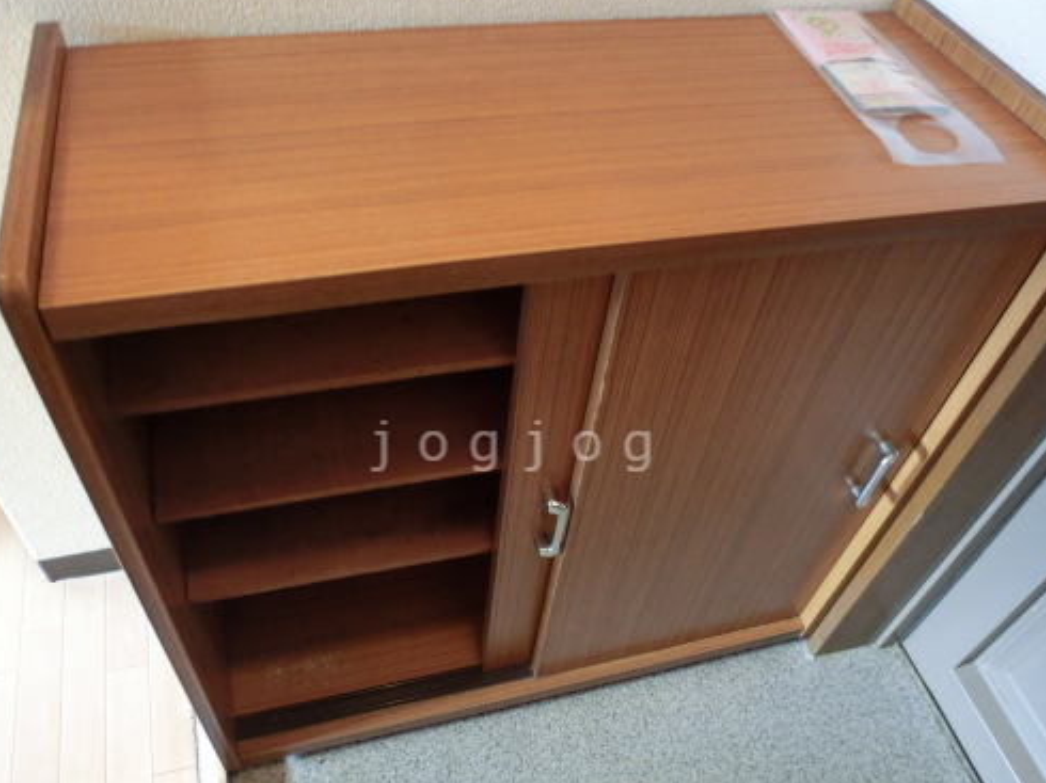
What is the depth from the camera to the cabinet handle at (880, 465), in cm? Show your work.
Opposite edges: (886, 436), (854, 504)
Actual size across the line of sight ≈ 10.4 cm
Size in pixels = √((886 - 854)² + (504 - 436)²) = 75 px
Focal length ≈ 830 px
Depth = focal length · actual size / size in pixels = 830 · 10.4 / 75 = 115.1 cm
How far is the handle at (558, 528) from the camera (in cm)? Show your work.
Opposite edges: (559, 499), (549, 559)
Actual size across the line of sight ≈ 7.9 cm
Size in pixels = √((559 - 549)² + (559 - 499)²) = 61 px
Depth = focal length · actual size / size in pixels = 830 · 7.9 / 61 = 107.5 cm
